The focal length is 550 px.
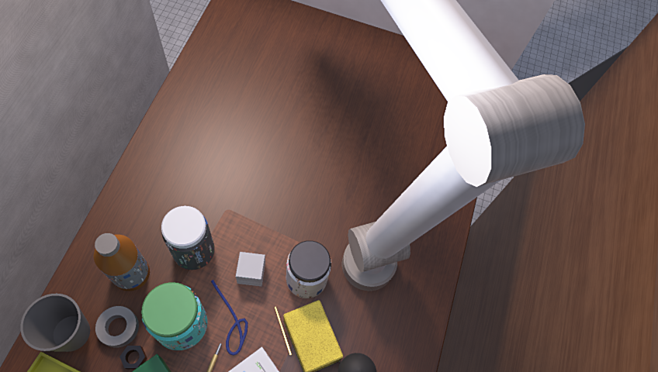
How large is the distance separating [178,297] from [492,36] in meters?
0.757

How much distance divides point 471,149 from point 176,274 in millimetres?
637

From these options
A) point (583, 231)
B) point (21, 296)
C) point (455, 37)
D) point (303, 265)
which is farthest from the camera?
point (21, 296)

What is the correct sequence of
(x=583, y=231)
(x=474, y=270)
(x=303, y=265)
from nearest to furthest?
(x=303, y=265)
(x=583, y=231)
(x=474, y=270)

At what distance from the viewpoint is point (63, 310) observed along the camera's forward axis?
0.832 meters

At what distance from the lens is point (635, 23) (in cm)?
244.1

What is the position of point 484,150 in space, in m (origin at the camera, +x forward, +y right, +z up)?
(0.379, 0.106, 0.024)

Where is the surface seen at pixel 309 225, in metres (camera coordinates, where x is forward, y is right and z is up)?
(0.957, -0.033, -0.068)

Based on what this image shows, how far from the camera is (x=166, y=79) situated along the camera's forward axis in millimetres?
1059

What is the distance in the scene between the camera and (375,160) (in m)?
1.023

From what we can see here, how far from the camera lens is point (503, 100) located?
1.243 feet

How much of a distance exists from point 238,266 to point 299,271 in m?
0.114

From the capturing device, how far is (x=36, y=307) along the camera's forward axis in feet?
2.583

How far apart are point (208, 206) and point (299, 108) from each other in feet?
0.844

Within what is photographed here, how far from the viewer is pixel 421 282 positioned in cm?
93.1

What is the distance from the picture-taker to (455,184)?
47.2 centimetres

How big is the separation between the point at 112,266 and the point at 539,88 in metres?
0.630

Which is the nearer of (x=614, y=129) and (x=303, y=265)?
(x=303, y=265)

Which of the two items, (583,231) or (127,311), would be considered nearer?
(127,311)

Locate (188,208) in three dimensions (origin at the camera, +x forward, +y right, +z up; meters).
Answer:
(0.825, -0.209, -0.033)

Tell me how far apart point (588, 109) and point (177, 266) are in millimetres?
850

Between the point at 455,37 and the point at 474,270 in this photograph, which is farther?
the point at 474,270

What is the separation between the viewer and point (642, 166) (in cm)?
82.0
